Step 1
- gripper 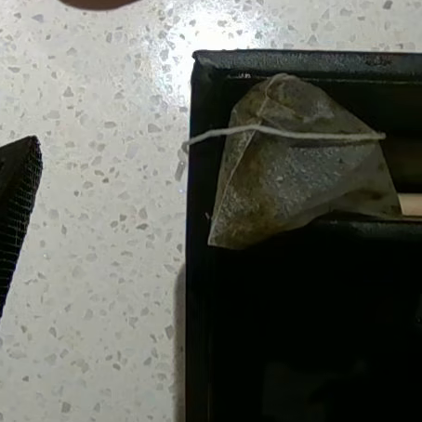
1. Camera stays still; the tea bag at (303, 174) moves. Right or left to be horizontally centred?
Left.
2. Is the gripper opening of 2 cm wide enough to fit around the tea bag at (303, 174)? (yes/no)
No.
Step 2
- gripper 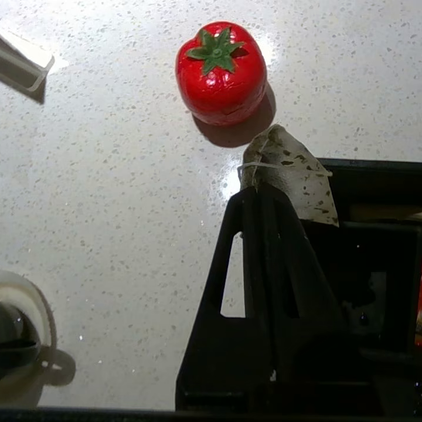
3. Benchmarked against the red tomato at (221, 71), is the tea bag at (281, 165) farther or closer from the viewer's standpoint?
Closer.
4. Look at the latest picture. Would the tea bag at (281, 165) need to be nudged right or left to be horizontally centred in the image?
Left.
